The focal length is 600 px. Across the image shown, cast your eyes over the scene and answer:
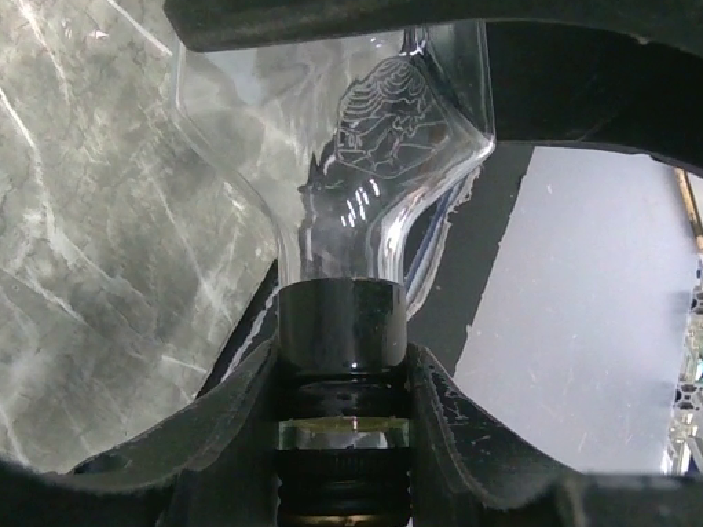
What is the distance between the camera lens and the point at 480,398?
313 millimetres

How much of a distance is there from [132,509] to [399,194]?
0.311ft

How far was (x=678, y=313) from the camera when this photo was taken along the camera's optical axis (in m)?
0.62

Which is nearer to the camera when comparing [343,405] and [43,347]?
[343,405]

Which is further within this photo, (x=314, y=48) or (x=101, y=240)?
(x=101, y=240)

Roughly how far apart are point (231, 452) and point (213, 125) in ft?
0.25

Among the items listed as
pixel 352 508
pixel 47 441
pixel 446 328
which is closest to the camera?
pixel 352 508

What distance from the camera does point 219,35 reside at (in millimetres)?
114

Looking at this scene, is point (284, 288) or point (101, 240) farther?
point (101, 240)

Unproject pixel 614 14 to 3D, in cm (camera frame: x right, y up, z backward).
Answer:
(3.2, 3.0, -7.1)

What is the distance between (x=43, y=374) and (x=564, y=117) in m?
0.16

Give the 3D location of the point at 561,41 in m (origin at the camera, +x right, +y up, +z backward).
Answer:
(0.054, 0.057, -0.152)

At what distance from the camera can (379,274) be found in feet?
0.42

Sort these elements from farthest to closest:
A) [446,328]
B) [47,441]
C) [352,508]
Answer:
[446,328]
[47,441]
[352,508]

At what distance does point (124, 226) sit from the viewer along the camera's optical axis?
178 millimetres

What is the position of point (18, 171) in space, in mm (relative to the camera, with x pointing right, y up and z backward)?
(-86, 24, -158)

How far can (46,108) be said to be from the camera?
0.536 ft

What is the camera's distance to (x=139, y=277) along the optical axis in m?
0.18

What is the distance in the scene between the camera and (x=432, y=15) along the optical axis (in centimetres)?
8.7

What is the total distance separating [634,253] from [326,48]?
46.5cm

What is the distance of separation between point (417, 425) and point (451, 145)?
0.218ft

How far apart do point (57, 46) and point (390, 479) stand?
0.14 metres

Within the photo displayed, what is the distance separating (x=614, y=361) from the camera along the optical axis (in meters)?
0.47
